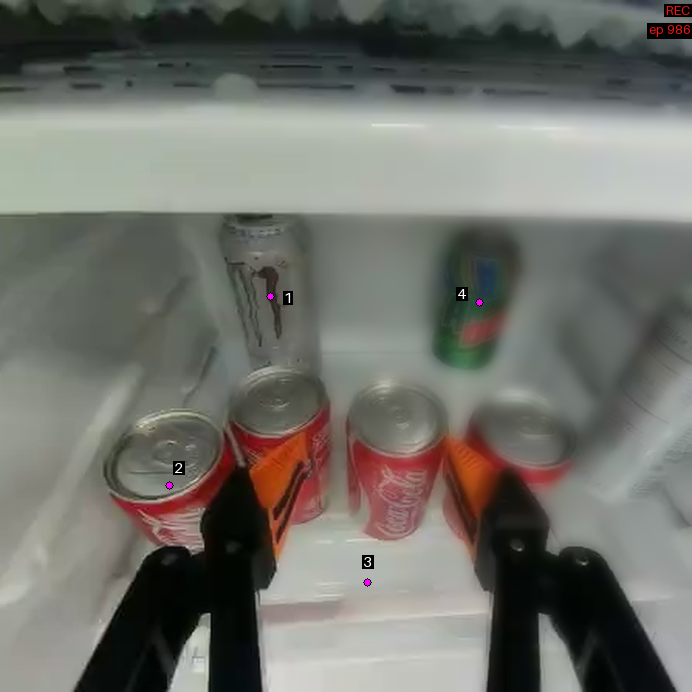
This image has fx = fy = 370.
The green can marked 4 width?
Close to 6.0 centimeters.
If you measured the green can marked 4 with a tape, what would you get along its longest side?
It's about 12.5 centimeters long.
